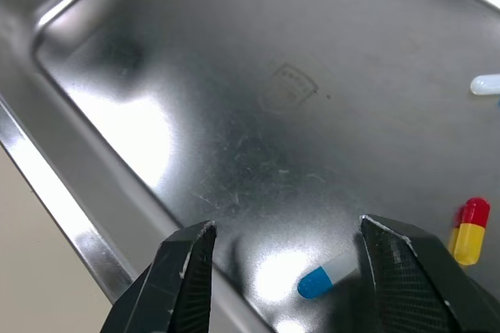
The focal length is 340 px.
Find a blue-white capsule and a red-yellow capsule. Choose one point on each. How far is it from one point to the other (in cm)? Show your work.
Blue-white capsule: at (325, 275), depth ≈ 11.4 cm
Red-yellow capsule: at (468, 231), depth ≈ 10.7 cm
Gap across the image ≈ 4.7 cm
Depth gap = 11.4 − 10.7 = 0.7 cm
Distance = √(gap across the image² + depth gap²) = √(4.7² + 0.7²) = 4.8 cm
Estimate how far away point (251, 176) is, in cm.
13.1
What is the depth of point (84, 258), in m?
0.11
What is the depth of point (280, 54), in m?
0.15
